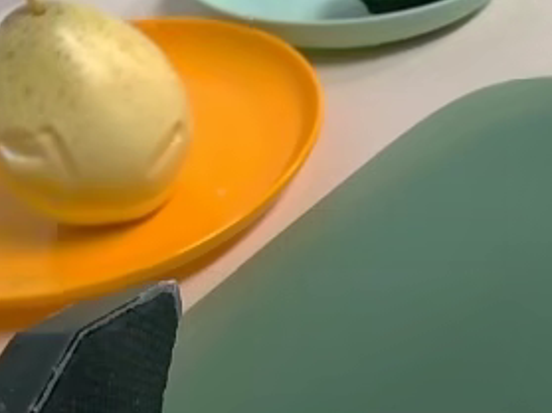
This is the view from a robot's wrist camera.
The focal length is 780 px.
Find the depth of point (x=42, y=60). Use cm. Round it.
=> It's about 27 cm away.
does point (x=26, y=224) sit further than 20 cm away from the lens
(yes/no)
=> Yes.
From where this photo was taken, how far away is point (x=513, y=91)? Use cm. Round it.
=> Roughly 34 cm.
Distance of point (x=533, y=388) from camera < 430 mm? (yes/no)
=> Yes.
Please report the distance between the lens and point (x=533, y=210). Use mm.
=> Somewhere near 273 mm.
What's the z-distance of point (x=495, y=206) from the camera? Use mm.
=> Roughly 279 mm.
